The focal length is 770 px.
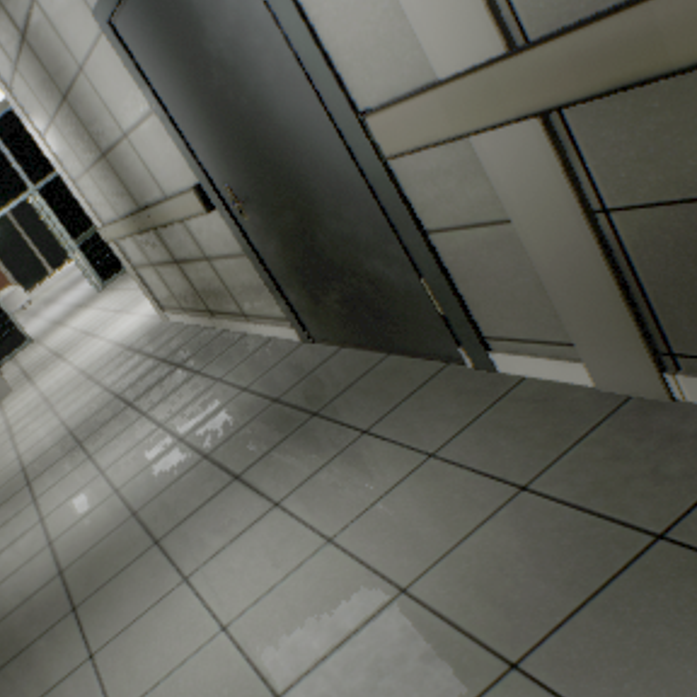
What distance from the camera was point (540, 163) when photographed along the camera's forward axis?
7.76 ft

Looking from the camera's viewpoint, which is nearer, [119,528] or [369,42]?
[369,42]

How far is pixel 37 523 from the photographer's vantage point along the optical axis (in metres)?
4.65

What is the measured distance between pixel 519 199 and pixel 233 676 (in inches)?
67.6

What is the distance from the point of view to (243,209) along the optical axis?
4.31 metres

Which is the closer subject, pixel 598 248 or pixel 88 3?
pixel 598 248

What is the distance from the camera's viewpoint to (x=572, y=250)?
2493 mm

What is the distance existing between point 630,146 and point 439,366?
5.26 feet

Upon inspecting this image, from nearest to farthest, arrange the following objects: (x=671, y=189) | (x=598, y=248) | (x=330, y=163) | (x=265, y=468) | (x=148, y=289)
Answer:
(x=671, y=189), (x=598, y=248), (x=330, y=163), (x=265, y=468), (x=148, y=289)

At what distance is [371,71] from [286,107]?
625 millimetres

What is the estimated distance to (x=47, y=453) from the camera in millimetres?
6000

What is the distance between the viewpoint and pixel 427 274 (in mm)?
3230

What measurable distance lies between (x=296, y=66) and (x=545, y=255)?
1175 millimetres

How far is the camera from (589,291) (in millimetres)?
2552

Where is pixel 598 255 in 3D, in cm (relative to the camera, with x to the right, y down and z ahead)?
(67, -24, 242)

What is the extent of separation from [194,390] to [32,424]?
290 centimetres

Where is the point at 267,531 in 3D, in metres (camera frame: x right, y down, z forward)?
(-0.34, 0.75, 3.10)

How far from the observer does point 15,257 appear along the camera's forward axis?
24.7 m

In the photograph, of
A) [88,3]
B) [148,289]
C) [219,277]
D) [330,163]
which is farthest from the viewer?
[148,289]

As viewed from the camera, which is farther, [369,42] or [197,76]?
[197,76]

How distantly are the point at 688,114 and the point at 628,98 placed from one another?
149 millimetres

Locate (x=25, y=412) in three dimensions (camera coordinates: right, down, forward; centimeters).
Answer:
(-355, 69, 797)

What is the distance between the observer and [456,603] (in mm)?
2231
